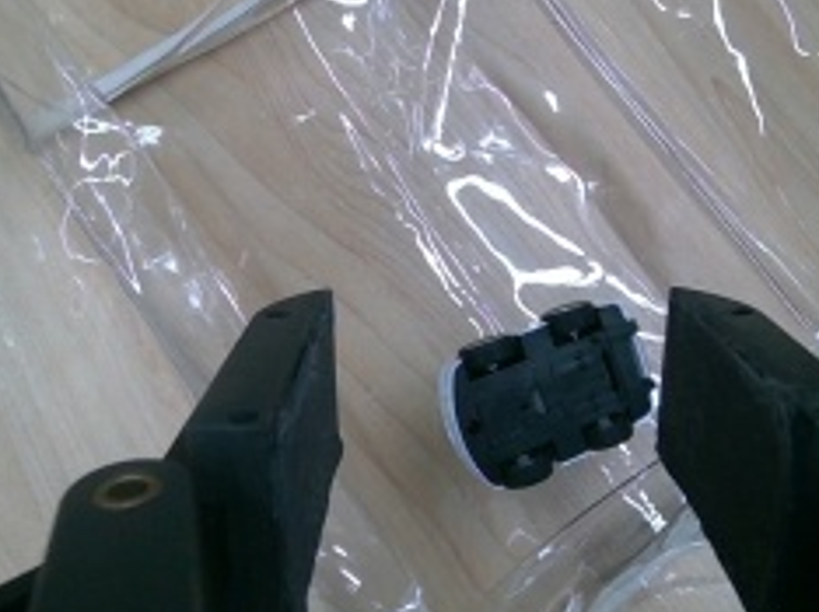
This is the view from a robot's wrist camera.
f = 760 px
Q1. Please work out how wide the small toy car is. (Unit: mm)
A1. 38 millimeters

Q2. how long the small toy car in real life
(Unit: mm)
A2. Roughly 57 millimeters.

